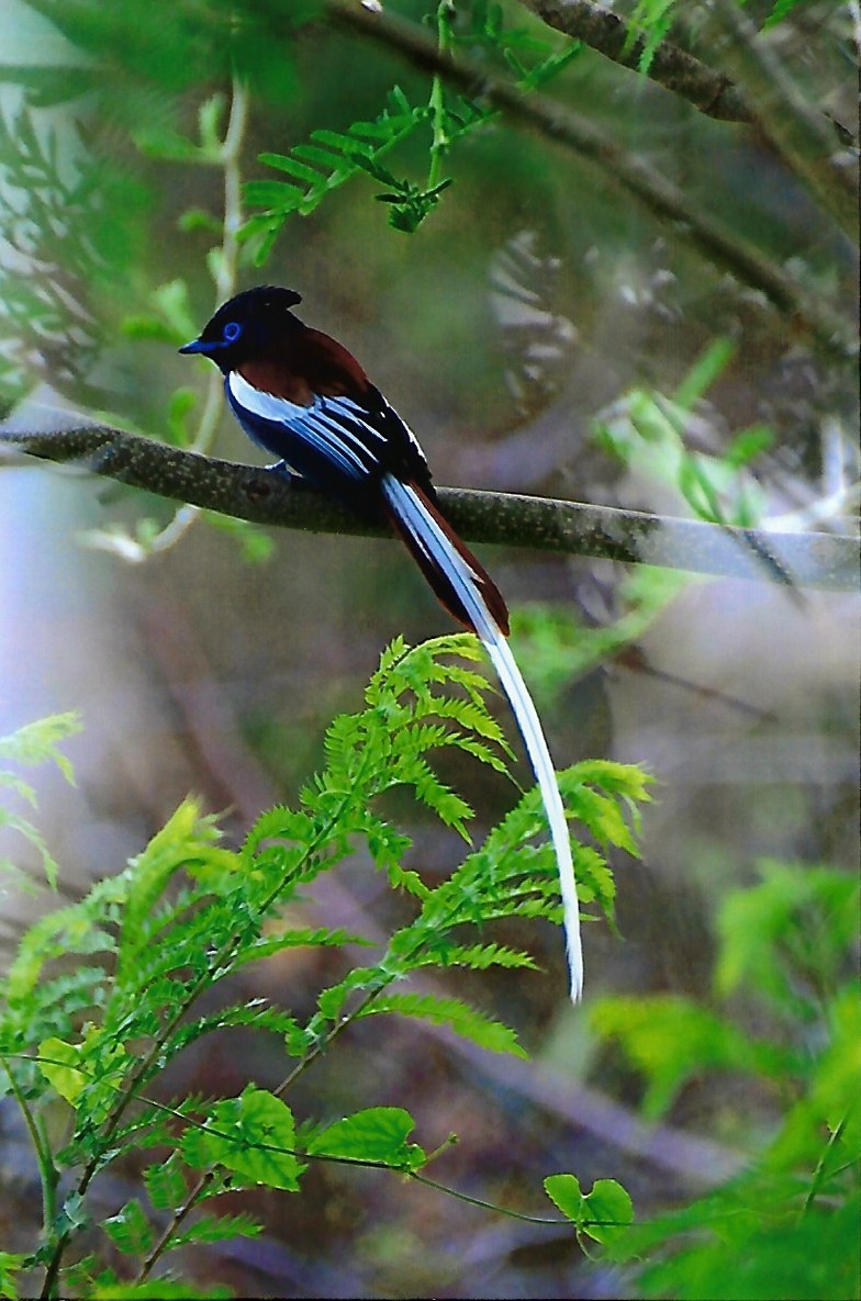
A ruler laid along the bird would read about 0.315 meters.
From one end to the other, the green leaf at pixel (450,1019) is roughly 0.063 meters.
